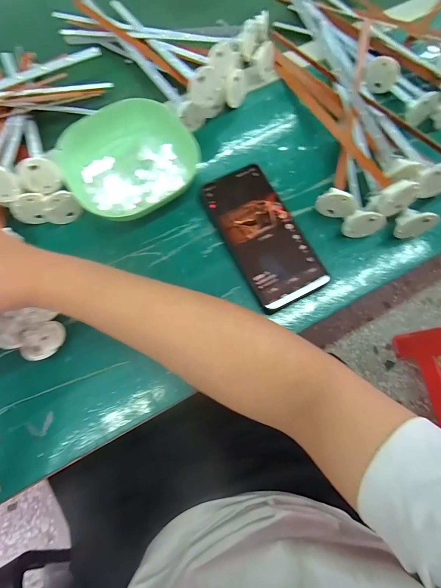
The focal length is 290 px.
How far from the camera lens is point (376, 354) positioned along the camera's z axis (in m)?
1.011

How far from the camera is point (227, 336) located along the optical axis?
0.713 ft

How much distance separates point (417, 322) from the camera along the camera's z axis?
1.069m

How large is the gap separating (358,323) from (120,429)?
98.2 centimetres

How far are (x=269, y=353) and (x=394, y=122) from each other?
31.8 centimetres

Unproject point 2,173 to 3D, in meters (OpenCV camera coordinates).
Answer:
(-0.210, -0.116, 0.283)

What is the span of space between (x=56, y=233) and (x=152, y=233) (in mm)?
105

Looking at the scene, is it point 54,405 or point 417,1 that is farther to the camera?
point 417,1

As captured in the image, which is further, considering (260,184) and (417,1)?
(417,1)

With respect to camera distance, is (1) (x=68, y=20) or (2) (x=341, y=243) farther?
(1) (x=68, y=20)

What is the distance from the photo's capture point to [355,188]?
1.075 feet

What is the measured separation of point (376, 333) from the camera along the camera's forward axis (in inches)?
41.07

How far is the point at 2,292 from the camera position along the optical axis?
0.599ft

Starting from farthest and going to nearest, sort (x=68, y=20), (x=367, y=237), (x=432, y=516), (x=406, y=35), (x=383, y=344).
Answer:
(x=383, y=344)
(x=68, y=20)
(x=406, y=35)
(x=367, y=237)
(x=432, y=516)

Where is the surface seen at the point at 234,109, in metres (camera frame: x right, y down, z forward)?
(0.019, -0.244, 0.387)

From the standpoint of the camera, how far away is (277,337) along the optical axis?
225mm

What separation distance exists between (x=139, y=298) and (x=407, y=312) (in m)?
1.136

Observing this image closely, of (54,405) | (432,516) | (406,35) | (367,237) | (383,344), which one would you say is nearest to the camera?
(432,516)

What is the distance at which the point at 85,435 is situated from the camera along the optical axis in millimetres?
270

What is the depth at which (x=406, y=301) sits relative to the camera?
1082 mm

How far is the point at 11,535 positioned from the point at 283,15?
4.818 feet

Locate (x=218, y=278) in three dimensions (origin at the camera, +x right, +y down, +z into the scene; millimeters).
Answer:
(-3, -16, 313)

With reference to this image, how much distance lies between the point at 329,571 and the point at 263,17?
618mm
